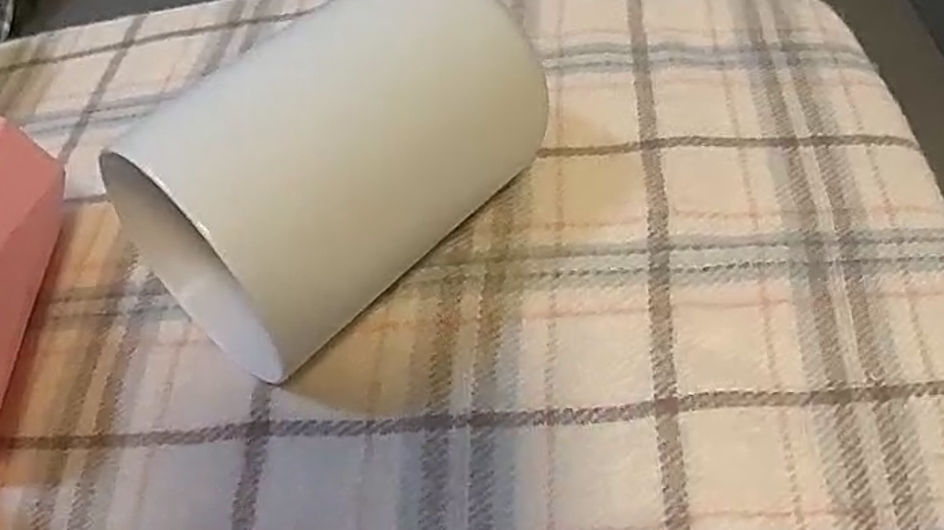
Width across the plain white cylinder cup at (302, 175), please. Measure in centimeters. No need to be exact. 6 centimeters, roughly.
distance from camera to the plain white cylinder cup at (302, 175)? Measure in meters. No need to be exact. The camera is 0.17 meters from the plain white cylinder cup at (302, 175).
